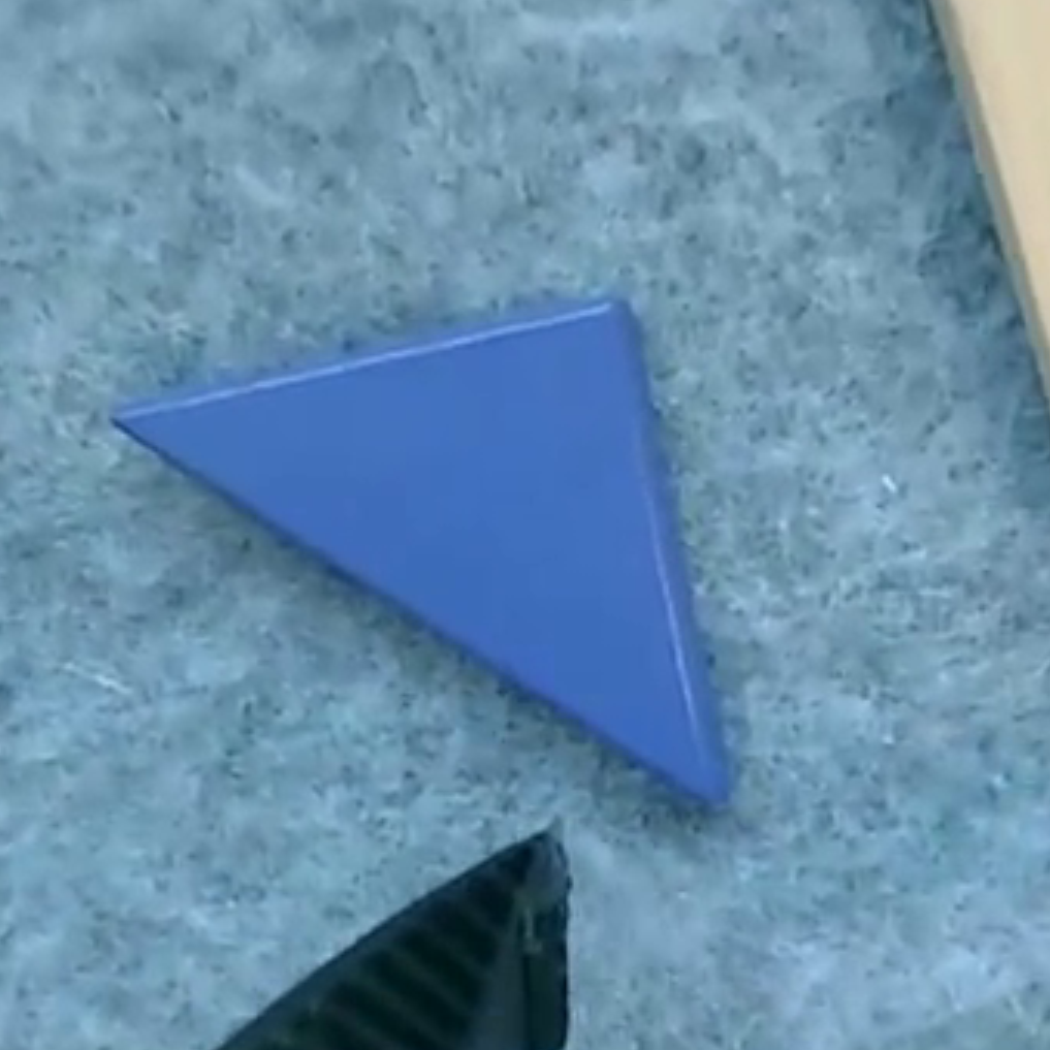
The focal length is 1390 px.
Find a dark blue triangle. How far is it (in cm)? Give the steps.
Pixel: (484, 521)
Edges: (417, 614), (618, 302)
Apparent size = √((618 − 417)² + (614 − 302)²) = 371 px
Physical size ≈ 3.2 cm
Distance = focal length × physical size / apparent size = 1390 × 3.2 / 371 = 12.0 cm
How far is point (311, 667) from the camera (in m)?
0.133
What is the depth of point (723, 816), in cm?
13.2
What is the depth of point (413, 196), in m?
0.122
